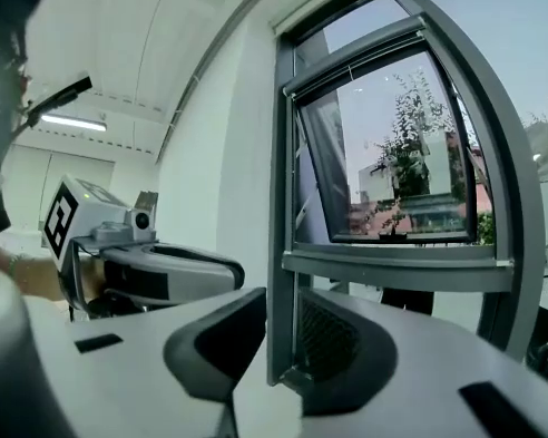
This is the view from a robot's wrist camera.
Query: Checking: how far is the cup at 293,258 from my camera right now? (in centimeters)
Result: Not in frame.
Query: How much distance separates the camera from the point at 134,216? (in centimeters)
Result: About 14.1 cm.
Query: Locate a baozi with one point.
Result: No baozi in this image.
